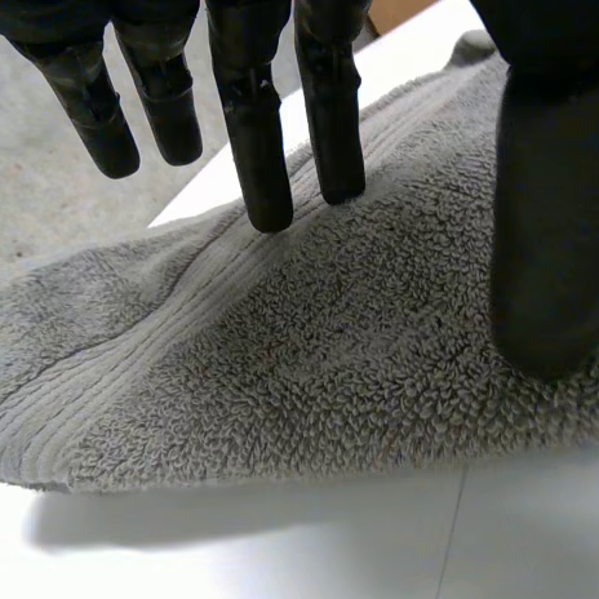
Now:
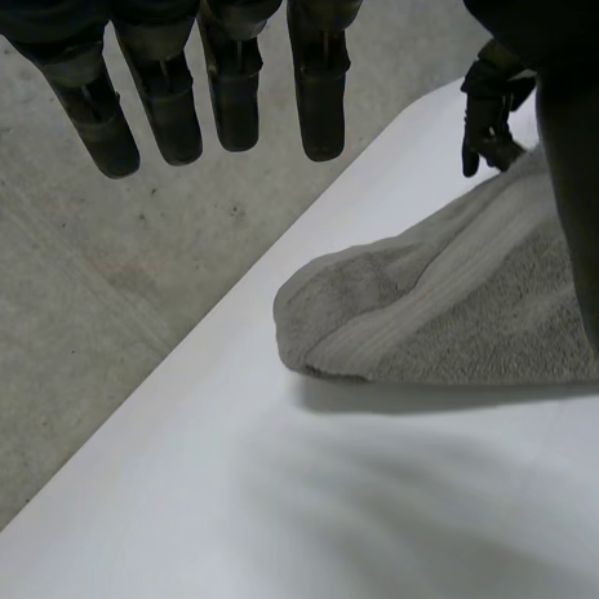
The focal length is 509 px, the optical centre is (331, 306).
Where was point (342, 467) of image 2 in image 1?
out of view
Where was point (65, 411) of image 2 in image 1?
out of view
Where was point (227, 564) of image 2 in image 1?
out of view
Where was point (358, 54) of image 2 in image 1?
hidden
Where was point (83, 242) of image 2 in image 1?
out of view
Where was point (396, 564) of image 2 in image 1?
out of view
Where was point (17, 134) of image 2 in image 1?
out of view
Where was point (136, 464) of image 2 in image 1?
out of view
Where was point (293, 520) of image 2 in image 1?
out of view
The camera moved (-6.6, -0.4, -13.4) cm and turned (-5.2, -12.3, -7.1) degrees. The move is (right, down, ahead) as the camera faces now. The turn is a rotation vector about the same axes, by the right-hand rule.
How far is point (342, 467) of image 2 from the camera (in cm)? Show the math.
Same point in image 1: out of view, so can't triangulate
Estimated depth ≈ 32.5 cm
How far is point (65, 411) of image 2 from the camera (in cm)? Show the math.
Same point in image 1: out of view, so can't triangulate
Estimated depth ≈ 59.9 cm
